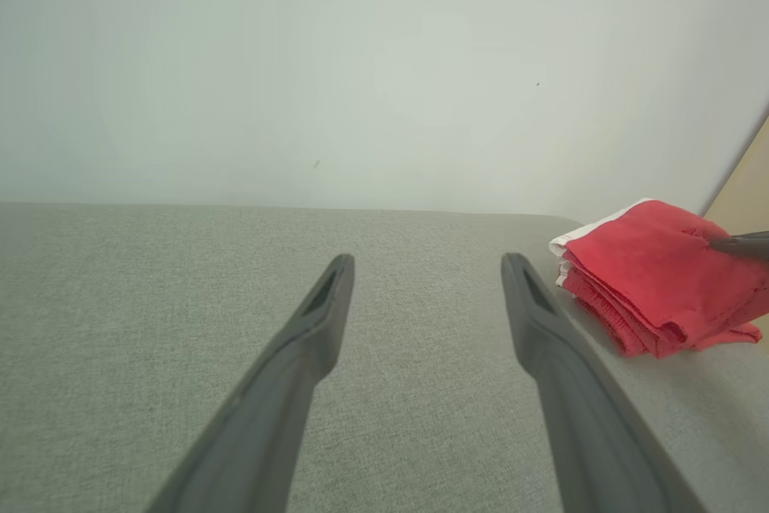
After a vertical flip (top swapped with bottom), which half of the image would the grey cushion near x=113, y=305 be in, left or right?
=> left
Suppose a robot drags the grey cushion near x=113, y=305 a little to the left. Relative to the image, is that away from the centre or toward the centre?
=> away from the centre
